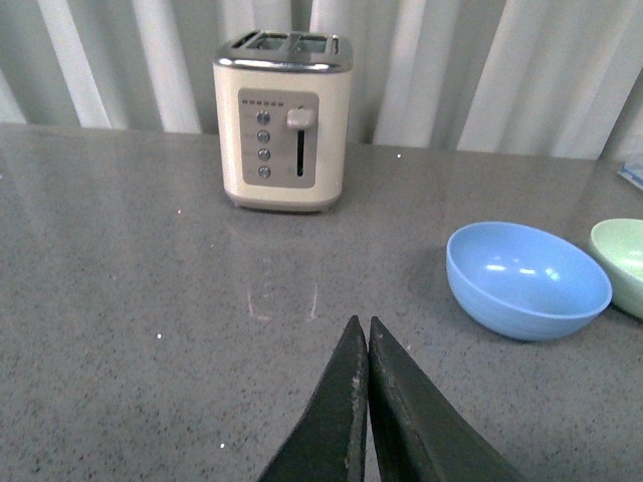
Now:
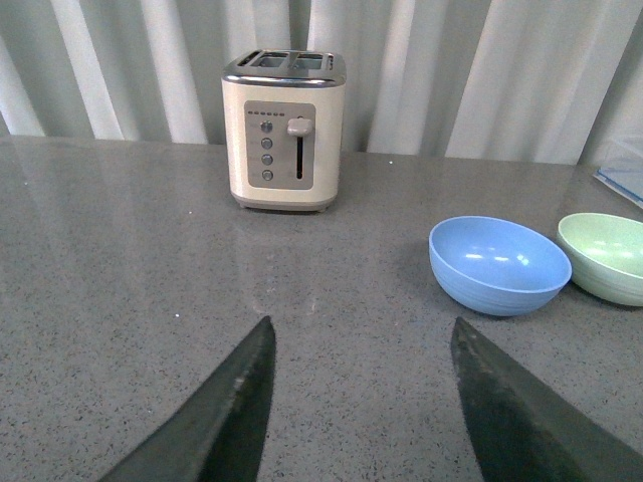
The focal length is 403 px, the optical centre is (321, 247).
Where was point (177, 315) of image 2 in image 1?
[159, 336]
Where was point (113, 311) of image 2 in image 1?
[86, 331]
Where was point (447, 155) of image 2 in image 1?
[459, 148]
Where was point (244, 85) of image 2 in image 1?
[239, 71]
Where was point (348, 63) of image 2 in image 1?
[354, 47]
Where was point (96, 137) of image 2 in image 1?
[82, 125]
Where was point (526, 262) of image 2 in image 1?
[557, 277]
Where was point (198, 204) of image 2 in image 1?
[188, 202]
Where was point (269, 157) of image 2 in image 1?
[266, 151]
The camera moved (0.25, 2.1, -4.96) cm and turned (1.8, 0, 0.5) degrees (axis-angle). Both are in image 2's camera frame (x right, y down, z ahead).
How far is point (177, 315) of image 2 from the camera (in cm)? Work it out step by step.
Same point in image 1: (159, 336)
Lens distortion: small
Without the rotation = (159, 336) rotated by (-1.8, 0, -0.5) degrees = (159, 351)
Shift in y = 351 - 315 = 36 px
Pixels from centre = 351 - 247 = 104 px
Depth = (focal length × move down - pixels from centre × move ahead) / shift = (403 × 2.1 - 104 × (-4.96)) / 36 = (846.3 - (-515.84)) / 36 = 1362.14 / 36 = 37.8 cm
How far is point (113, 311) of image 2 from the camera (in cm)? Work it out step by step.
Same point in image 1: (86, 331)
Lens distortion: small
Without the rotation = (86, 331) rotated by (-1.8, 0, -0.5) degrees = (85, 346)
Shift in y = 346 - 311 = 35 px
Pixels from centre = 346 - 247 = 99 px
Depth = (focal length × move down - pixels from centre × move ahead) / shift = (403 × 2.1 - 99 × (-4.96)) / 35 = (846.3 - (-491.04)) / 35 = 1337.34 / 35 = 38.2 cm
